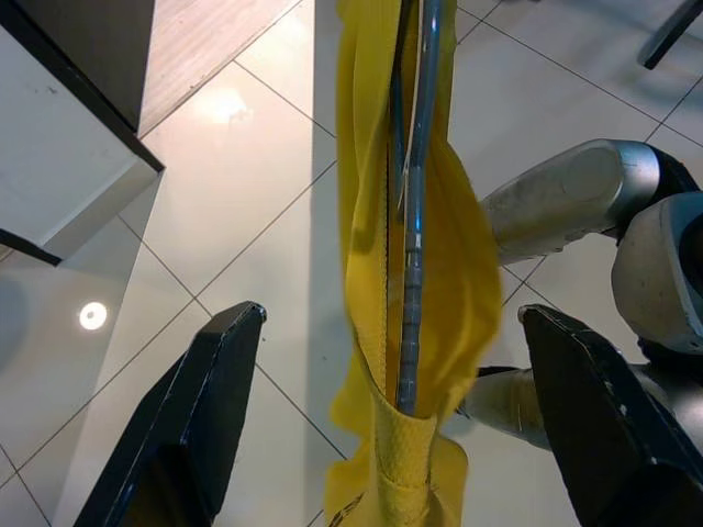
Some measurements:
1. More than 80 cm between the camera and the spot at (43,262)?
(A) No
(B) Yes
(B) Yes
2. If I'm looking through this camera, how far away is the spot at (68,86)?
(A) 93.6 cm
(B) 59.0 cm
(A) 93.6 cm
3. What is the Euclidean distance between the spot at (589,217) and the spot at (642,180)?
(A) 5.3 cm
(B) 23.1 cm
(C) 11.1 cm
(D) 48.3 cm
(A) 5.3 cm
